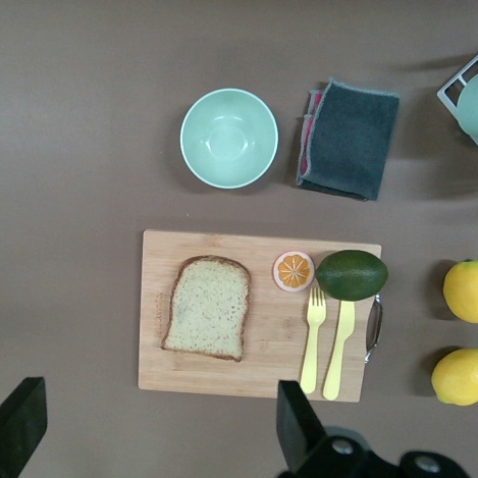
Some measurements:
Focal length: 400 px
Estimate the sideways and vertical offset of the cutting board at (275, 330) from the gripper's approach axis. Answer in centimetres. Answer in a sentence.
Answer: The sideways and vertical offset from the gripper's axis to the cutting board at (275, 330) is 13.6 cm right and 10.7 cm down.
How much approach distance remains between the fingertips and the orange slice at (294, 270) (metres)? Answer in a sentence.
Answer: Projected onto the approach axis, the distance from the fingertips to the orange slice at (294, 270) comes to 0.379 m.
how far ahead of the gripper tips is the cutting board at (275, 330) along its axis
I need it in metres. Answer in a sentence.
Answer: Only counting the approach direction, the cutting board at (275, 330) is forward of the fingertip plane by 0.389 m.
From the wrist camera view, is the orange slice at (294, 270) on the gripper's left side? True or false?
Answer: false
